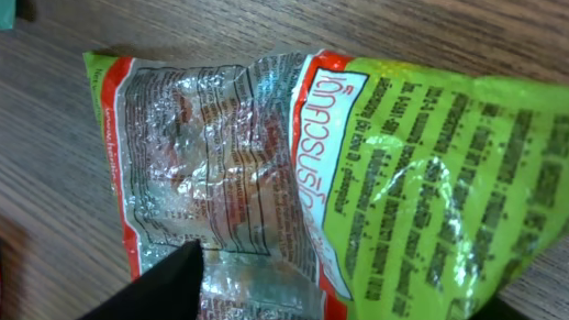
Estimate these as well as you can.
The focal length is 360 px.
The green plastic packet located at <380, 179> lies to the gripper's right.
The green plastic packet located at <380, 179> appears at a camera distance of 6.6 cm.
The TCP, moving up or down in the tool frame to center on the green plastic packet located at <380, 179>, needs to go 3.5 cm up.
